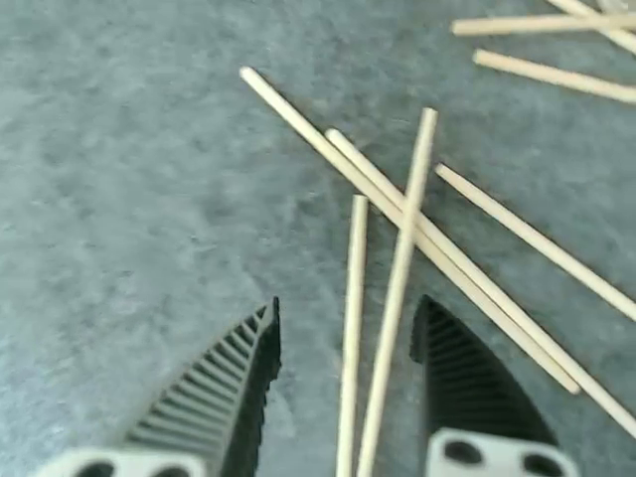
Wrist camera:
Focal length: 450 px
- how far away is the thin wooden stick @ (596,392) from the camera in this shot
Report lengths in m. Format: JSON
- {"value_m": 0.179}
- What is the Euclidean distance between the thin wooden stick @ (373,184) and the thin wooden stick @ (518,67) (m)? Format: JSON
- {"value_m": 0.077}
